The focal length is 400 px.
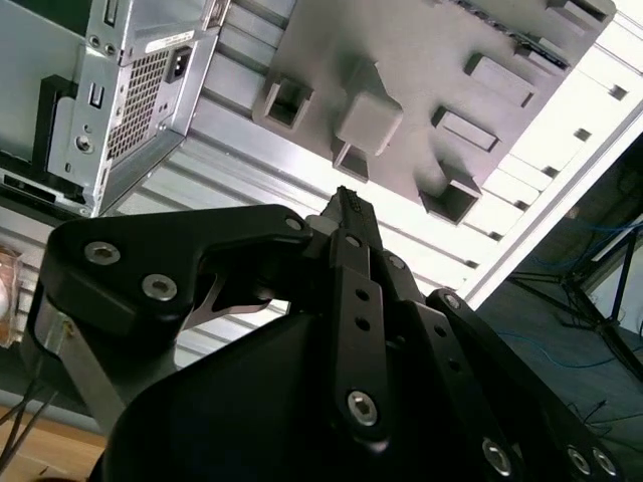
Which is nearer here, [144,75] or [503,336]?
[144,75]

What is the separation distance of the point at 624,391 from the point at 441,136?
1954mm

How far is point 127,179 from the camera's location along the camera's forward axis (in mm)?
266

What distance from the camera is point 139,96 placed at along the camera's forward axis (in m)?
0.25

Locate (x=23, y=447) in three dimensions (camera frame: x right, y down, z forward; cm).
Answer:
(-63.6, 45.0, 84.5)

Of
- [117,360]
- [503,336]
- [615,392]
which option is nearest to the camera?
[117,360]

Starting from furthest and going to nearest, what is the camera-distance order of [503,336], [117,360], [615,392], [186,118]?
[615,392] → [503,336] → [186,118] → [117,360]

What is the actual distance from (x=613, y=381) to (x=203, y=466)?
2118 mm

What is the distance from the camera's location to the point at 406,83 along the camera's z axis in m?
0.33

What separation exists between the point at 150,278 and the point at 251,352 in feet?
0.08

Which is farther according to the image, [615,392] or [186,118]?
[615,392]

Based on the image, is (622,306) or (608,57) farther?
(622,306)

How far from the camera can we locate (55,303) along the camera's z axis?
7.6 centimetres

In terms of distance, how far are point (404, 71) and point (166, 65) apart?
0.18 meters

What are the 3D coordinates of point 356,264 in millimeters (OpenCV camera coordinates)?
(10, 8, 113)

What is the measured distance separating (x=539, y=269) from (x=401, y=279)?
1482 mm

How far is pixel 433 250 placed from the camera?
418 millimetres

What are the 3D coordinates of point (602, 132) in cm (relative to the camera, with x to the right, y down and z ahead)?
(24.8, -9.3, 34.6)

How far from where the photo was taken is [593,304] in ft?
3.77

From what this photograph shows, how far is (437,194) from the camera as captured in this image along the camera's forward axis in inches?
14.86

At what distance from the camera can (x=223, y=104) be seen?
13.72 inches

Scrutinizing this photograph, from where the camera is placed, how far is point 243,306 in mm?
116
